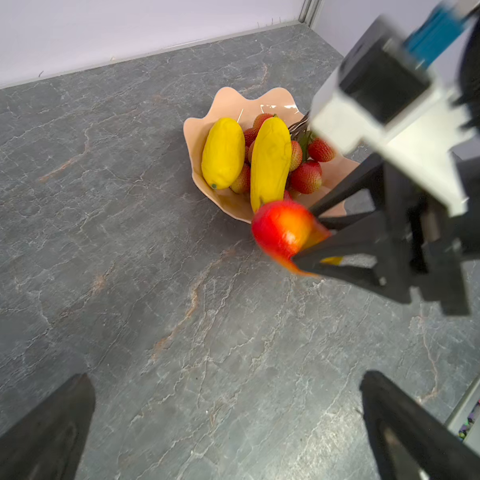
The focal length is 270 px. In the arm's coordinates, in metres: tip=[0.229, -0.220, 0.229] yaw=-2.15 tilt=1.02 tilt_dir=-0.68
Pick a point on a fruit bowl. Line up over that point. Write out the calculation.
Fruit bowl: at (231, 105)
Where the gripper would land: (184, 405)
Offset right in the image ≈ 0.049 m
Offset up in the image ≈ 0.375 m
Image right, in the arm's axes = (cos(yaw), sin(yaw)) = (cos(-2.15), sin(-2.15)) = (-0.547, -0.837)
Image up, in the arm's axes = (-sin(yaw), cos(yaw)) = (0.837, -0.547)
Move = offset right × image right + offset up × image up = 0.049 × (-0.547, -0.837) + 0.375 × (0.837, -0.547) = (0.287, -0.246) m
Goal = tip + move = (0.229, -0.220) + (0.287, -0.246) = (0.516, -0.466) m
Distance to move = √(0.287² + (-0.246)²) = 0.378 m
Lined up already (within 0.02 m)? 0.378 ≥ 0.02, so no
